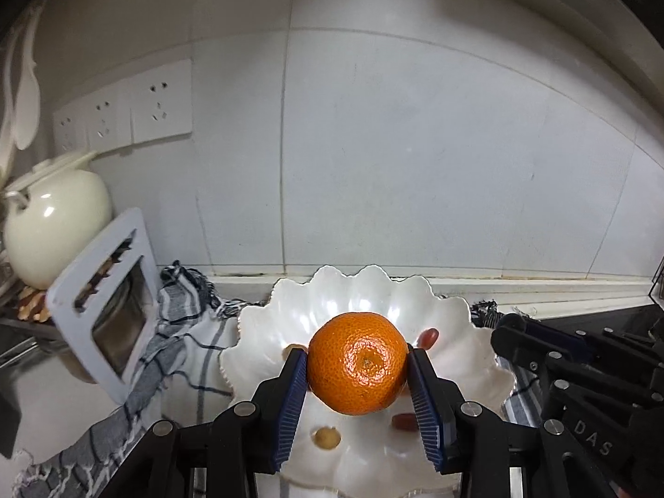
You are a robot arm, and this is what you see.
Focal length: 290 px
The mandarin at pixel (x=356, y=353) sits 0.11 m from the camera.
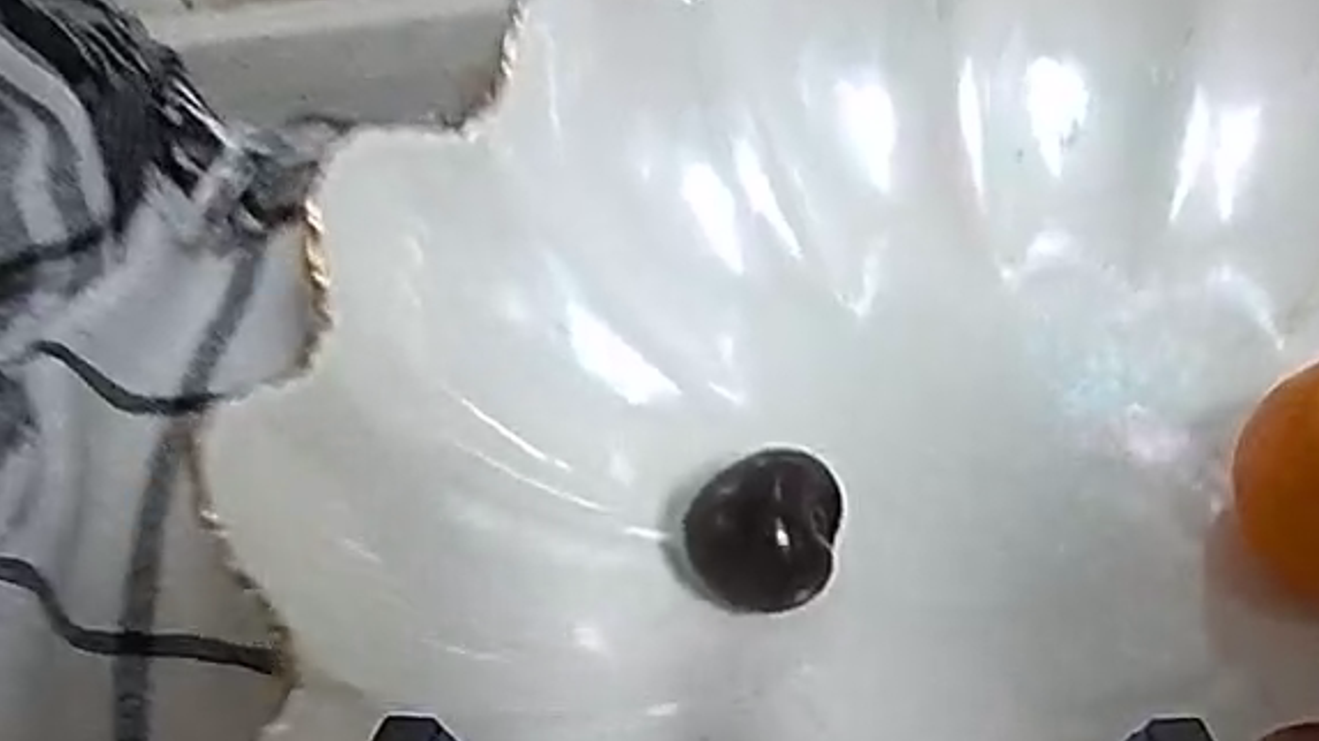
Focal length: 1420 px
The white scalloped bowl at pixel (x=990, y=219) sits 0.30 m from the camera.
